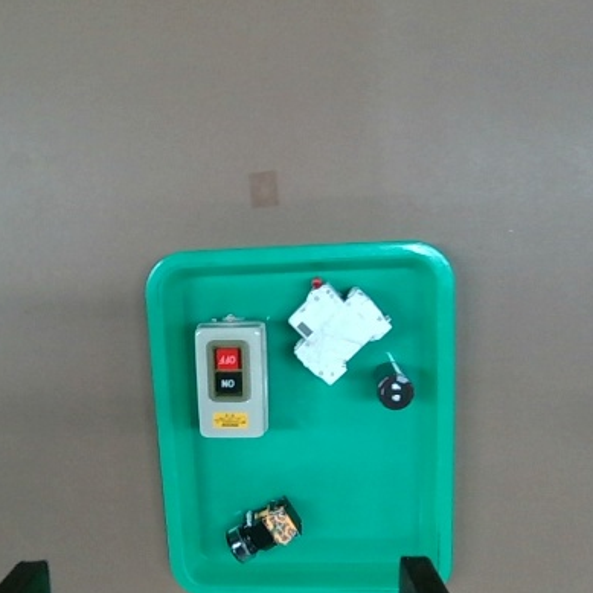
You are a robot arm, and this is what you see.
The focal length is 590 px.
Q: Is the green tray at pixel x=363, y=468 found on the right side of the jaws from the camera's view?
A) Yes B) No
A: A
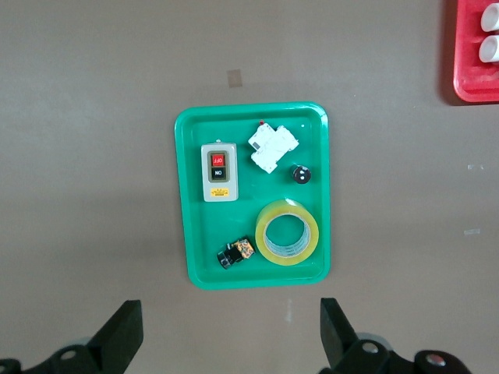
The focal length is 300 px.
Q: Is the green tray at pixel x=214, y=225 found on the right side of the jaws from the camera's view?
A) Yes B) No
A: B
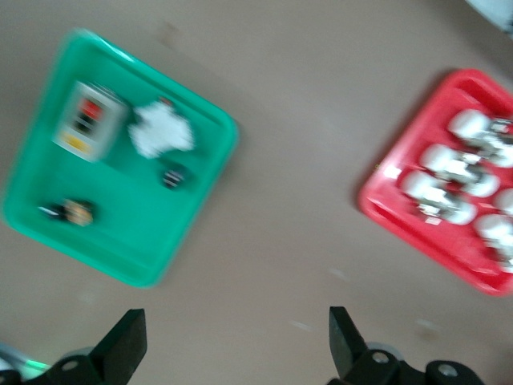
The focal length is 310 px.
Q: Is the green tray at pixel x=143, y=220 found on the right side of the jaws from the camera's view?
A) No B) Yes
A: A
